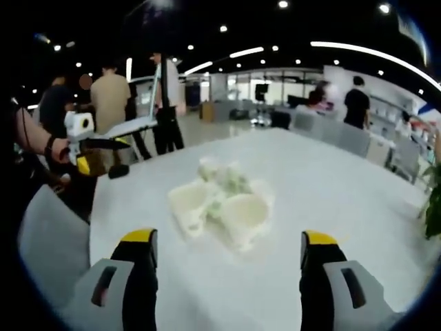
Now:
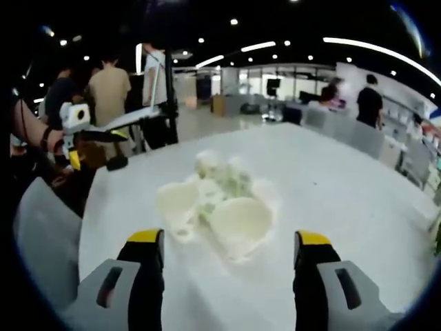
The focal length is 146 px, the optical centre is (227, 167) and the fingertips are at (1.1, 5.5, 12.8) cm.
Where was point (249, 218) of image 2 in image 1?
[249, 212]
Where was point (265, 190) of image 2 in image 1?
[261, 188]
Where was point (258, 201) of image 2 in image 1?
[256, 197]
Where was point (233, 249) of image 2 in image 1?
[238, 239]
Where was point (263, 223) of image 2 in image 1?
[261, 215]
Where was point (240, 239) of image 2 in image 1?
[243, 230]
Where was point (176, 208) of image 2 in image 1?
[187, 206]
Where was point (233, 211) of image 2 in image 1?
[237, 206]
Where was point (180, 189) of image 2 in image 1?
[191, 190]
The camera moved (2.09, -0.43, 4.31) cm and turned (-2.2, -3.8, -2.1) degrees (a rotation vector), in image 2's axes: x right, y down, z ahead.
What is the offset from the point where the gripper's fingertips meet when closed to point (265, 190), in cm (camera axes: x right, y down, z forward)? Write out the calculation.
In image 1: (261, 188)
Lens distortion: small
Corrected for the turn = (261, 188) rotated by (2.2, 3.8, 2.1) degrees = (270, 184)
Shift in y = 184 - 190 = -6 px, too small to triangulate
Depth by eye ≈ 21.2 cm
Right of the camera ≈ 5.7 cm
Down from the camera ≈ 3.4 cm
From the fingertips = (right, down, depth) - fingertips = (5.7, 3.4, 21.2) - (1.1, 5.5, 12.8) = (4.6, -2.1, 8.4) cm
Would the fingertips close on that exact spot? no
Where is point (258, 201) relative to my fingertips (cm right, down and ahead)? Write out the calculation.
In image 1: (256, 197)
Lens distortion: small
Corrected for the turn = (256, 197) rotated by (2.2, 3.8, 2.1) degrees = (265, 193)
Shift in y = 193 - 201 = -8 px, too small to triangulate
Depth by eye ≈ 19.3 cm
Right of the camera = (x - centre x) × depth / focal length = (258 - 227) × 19.3 / 146 = 4.1 cm
Down from the camera = (y - centre y) × depth / focal length = (201 - 167) × 19.3 / 146 = 4.5 cm
From the fingertips = (right, down, depth) - fingertips = (4.1, 4.5, 19.3) - (1.1, 5.5, 12.8) = (3.0, -1.0, 6.5) cm
Would the fingertips close on that exact spot? no
